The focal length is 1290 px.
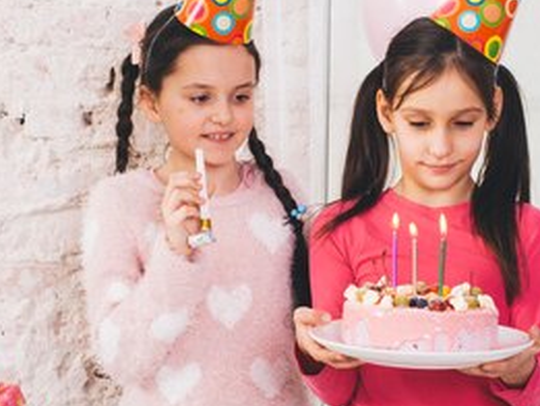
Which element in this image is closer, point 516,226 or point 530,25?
point 516,226

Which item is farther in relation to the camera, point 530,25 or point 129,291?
point 530,25

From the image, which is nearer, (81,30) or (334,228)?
(334,228)

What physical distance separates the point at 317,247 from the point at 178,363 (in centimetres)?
26

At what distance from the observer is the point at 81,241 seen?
208cm

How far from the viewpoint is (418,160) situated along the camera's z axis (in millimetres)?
1709

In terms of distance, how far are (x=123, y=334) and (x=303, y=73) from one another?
580mm

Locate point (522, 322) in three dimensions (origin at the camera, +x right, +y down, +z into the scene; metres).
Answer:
(0.34, 0.16, 1.72)

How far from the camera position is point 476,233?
5.70 ft

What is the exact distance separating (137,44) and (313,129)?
37cm

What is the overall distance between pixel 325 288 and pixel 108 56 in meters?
0.60

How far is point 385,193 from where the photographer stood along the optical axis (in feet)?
5.93

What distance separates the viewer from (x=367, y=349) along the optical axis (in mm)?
1528

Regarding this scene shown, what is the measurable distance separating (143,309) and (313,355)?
25cm

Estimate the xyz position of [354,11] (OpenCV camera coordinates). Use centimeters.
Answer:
(14, -32, 220)

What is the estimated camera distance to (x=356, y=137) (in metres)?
1.86

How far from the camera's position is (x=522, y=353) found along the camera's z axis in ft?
5.23

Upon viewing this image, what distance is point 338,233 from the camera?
5.87 feet

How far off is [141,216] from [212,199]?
0.34ft

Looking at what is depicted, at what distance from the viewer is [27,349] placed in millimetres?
2121

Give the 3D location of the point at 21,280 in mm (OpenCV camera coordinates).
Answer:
(-402, 126, 2112)
